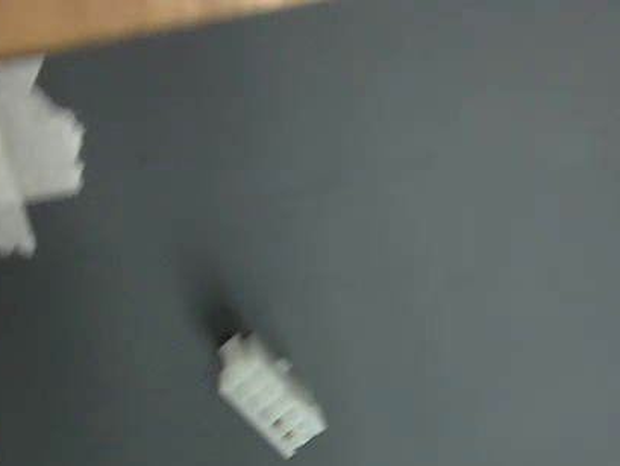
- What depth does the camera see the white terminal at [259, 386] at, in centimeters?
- 21.3 cm
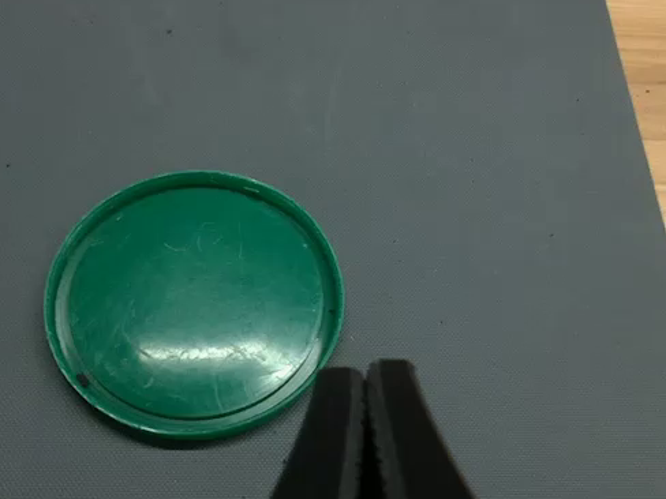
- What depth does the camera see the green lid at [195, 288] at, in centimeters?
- 25.2 cm
